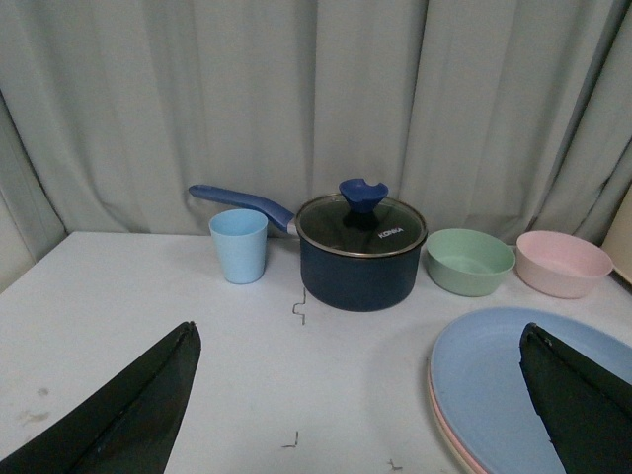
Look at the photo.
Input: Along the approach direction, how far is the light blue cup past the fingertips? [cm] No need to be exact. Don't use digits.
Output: Thirty-six centimetres
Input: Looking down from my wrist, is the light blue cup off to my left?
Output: Yes
